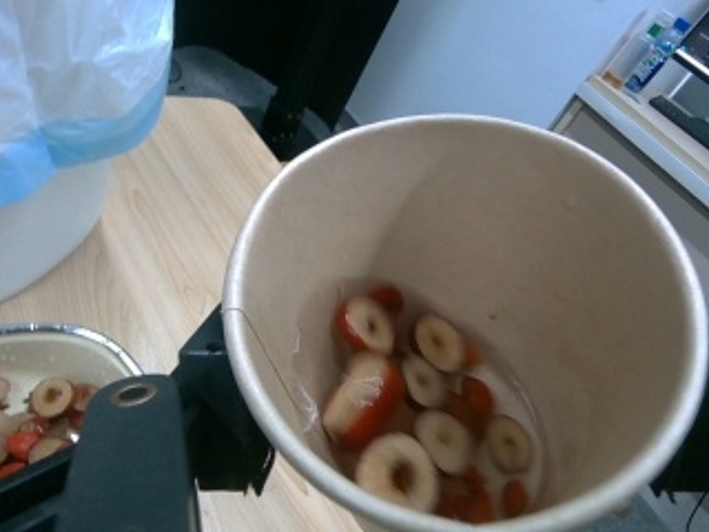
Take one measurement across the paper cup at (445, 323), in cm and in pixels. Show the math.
Physical size ≈ 7.0 cm
Opposite edges: (224, 323), (707, 323)
Size in the image = 707 - 224 = 483 px
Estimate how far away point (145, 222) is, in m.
0.445
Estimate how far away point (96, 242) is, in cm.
40.7
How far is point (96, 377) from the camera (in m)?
0.223
